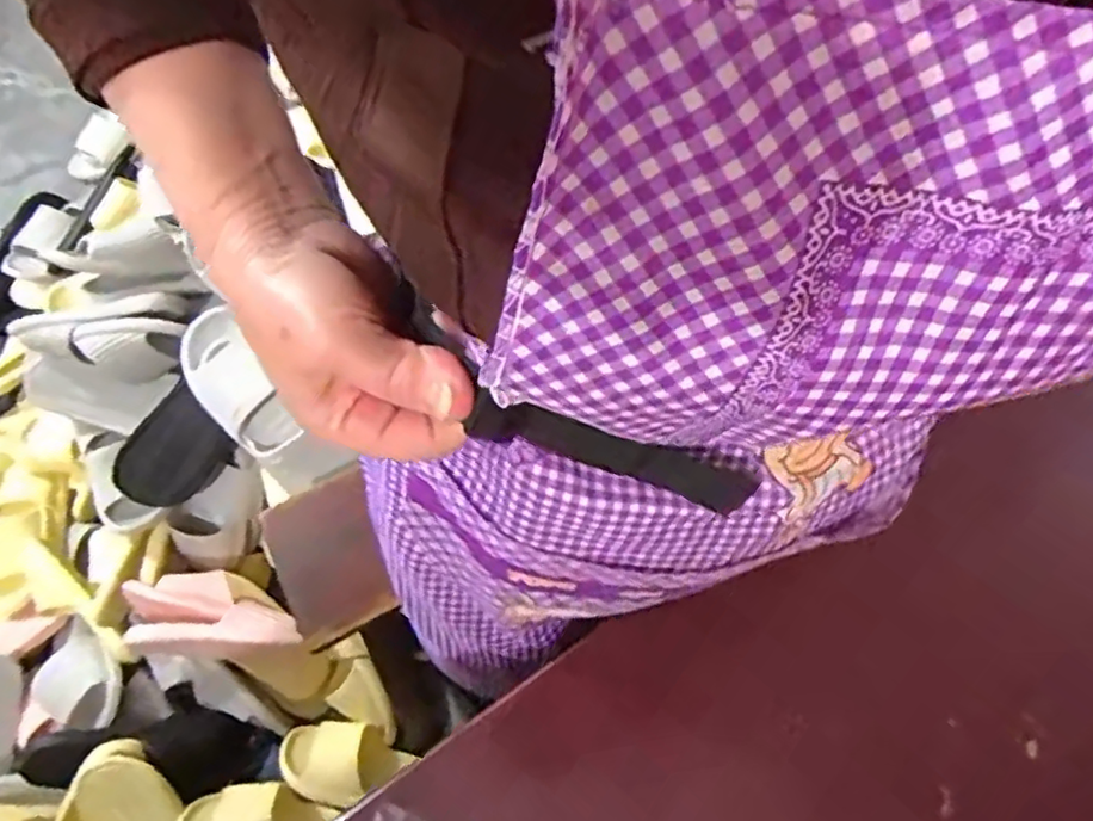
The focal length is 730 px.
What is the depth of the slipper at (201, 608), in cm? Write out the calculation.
Opposite edges: (125, 634), (297, 626)
True span parallel to the image plane ≈ 25.0 cm
Apparent span = sqrt((297 - 125)^2 + (634 - 626)^2) = 172 px
Distance = focal length * true span / apparent span = 730 * 25.0 / 172 = 106.1 cm
